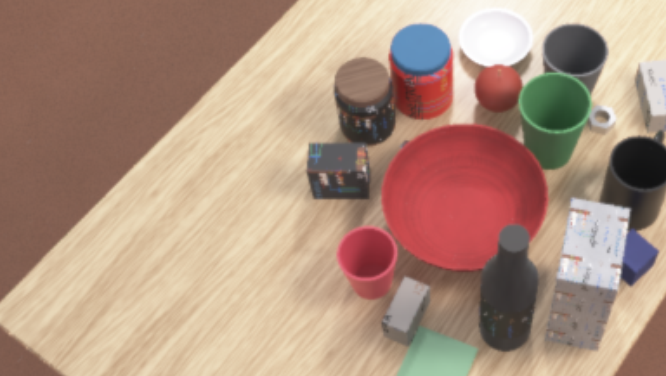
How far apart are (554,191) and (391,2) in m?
0.370

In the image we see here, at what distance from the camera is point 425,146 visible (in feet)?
4.124

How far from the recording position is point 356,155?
1.228 m

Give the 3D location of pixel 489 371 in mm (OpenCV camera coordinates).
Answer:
(177, 208, 1151)

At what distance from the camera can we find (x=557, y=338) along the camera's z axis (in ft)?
3.762

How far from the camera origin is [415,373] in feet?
3.785

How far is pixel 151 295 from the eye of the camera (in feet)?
4.084

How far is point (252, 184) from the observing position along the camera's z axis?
51.38 inches

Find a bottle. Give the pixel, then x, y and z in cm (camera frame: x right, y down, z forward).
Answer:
(509, 291), at (17.8, 10.6, 102.9)

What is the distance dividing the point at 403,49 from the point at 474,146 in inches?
5.86

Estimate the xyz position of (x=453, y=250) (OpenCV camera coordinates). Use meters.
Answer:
(0.145, 0.075, 1.224)

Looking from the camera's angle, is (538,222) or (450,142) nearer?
(538,222)

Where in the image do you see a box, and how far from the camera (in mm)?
(339, 170), 1220 mm

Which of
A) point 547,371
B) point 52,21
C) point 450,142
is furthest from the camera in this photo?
point 52,21

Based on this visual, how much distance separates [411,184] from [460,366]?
0.236 m

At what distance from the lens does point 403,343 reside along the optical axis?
1.175m

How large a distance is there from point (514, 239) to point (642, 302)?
28.4cm

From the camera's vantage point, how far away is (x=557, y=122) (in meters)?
1.277
